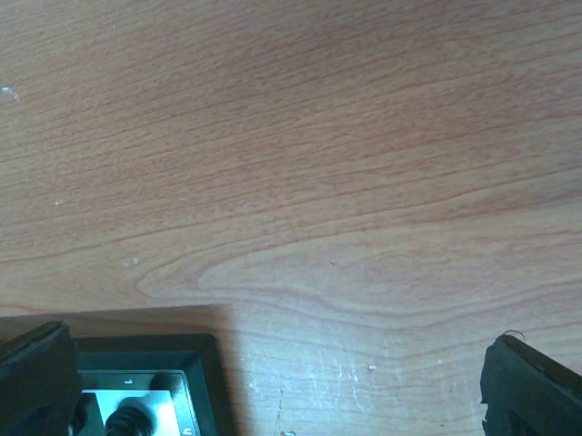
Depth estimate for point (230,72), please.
14 cm
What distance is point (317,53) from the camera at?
13 cm
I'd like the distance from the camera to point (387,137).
13 cm
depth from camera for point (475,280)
14 cm
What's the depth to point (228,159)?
15 cm
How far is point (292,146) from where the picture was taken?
14 cm
